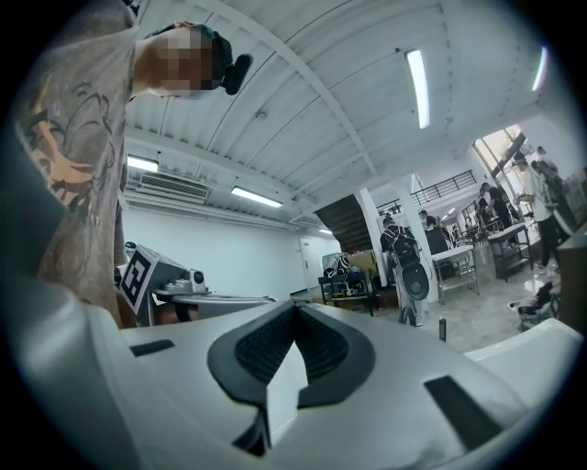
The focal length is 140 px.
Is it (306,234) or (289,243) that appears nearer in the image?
(289,243)

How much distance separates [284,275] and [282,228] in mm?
1586

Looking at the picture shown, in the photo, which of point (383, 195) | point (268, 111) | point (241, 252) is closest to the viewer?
point (268, 111)

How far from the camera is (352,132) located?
5.286 feet

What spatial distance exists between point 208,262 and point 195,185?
1.669 m

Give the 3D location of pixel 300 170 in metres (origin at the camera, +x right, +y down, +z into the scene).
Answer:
(0.126, -1.201, 2.540)

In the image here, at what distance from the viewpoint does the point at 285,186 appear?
9.456 feet

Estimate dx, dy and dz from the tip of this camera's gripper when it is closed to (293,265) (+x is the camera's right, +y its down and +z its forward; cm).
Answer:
(1.1, 111.9, 466.8)

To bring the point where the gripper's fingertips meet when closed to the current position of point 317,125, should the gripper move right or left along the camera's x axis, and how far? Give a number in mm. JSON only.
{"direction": "right", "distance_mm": 343}

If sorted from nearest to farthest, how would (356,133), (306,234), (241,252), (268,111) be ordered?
(268,111) < (356,133) < (241,252) < (306,234)

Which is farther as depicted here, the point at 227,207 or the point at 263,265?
the point at 263,265

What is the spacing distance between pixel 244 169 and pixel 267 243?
2.476 m

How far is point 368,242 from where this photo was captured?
419.3 cm

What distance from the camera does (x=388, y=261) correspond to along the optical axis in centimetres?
275.4

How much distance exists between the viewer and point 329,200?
3413mm

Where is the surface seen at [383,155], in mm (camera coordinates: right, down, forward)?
(1802, -1540, 2278)

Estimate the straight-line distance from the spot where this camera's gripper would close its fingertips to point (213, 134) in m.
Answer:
2.232

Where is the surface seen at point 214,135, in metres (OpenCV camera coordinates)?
(-1.084, -1.320, 1.502)

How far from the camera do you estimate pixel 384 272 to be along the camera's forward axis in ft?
8.568

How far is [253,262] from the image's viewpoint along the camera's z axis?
12.080ft

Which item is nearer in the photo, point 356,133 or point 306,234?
point 356,133

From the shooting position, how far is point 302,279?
4.881m

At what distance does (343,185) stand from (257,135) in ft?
7.241

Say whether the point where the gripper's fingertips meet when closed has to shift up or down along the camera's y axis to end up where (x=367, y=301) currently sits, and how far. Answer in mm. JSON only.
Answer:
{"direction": "down", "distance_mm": 1273}

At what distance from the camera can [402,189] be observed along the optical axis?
2275 mm

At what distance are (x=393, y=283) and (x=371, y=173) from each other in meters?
2.416

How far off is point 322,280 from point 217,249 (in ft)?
8.214
